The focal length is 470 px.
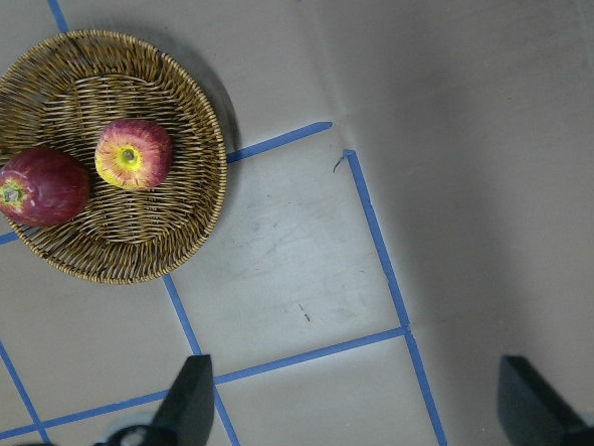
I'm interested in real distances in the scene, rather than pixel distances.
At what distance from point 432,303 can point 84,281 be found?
0.395m

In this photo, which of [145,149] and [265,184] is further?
[265,184]

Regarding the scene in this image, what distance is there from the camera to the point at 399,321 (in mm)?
518

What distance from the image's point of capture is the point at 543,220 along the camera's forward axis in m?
0.471

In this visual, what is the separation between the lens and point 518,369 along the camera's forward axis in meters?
0.125

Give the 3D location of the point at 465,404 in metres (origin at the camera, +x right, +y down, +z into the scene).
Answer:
(0.193, 0.207, 0.533)

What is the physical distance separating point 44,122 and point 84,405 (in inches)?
13.66

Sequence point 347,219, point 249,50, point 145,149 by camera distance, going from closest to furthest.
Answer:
point 145,149, point 249,50, point 347,219

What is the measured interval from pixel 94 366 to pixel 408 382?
0.376m

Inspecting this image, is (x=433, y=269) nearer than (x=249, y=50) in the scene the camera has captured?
No

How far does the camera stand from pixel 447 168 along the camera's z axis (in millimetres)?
468

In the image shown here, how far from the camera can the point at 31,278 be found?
0.559 m

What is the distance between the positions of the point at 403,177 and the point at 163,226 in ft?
0.858

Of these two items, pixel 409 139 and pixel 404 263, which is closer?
pixel 409 139

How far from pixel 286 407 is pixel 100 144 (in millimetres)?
360

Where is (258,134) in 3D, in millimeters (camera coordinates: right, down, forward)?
(-39, -91, 483)

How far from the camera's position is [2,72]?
19.57 inches

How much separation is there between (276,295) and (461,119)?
270mm

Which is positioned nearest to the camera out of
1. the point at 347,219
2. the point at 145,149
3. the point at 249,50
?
the point at 145,149

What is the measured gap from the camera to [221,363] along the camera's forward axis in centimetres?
55.8

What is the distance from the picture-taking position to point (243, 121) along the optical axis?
0.481 m

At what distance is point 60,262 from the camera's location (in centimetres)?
50.8

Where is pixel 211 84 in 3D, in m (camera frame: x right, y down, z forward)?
(-0.086, -0.140, 0.475)
